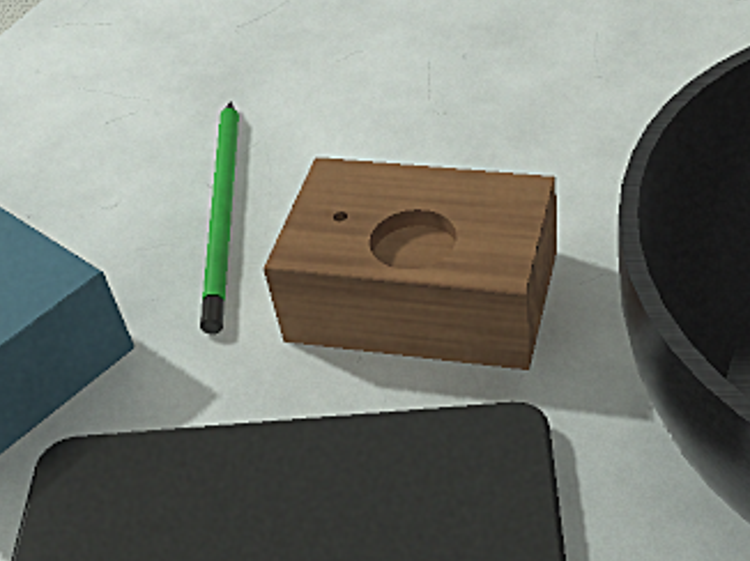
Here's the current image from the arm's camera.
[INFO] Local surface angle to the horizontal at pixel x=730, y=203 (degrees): 65°
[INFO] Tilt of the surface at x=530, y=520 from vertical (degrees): 90°
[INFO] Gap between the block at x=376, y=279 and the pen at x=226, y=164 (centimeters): 2.0cm
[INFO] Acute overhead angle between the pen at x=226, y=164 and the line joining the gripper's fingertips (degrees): 87°
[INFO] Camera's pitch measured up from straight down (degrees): 46°
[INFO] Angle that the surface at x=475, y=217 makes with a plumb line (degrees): 90°
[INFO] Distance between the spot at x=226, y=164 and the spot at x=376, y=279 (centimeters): 11.3cm
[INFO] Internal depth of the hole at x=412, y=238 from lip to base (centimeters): 0.7cm
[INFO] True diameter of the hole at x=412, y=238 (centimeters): 2.6cm
